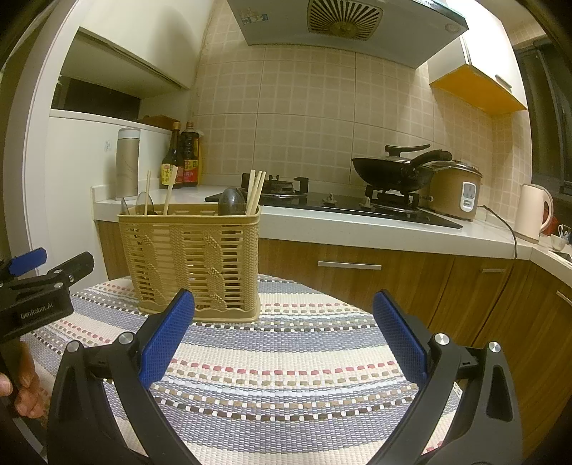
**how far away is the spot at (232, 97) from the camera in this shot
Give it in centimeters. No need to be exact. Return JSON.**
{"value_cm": 88}

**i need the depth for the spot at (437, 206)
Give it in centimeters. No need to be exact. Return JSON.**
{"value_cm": 79}

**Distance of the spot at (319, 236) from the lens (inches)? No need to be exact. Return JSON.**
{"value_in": 17}

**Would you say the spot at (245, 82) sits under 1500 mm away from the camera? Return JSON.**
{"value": true}

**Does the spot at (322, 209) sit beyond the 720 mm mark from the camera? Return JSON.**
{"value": false}

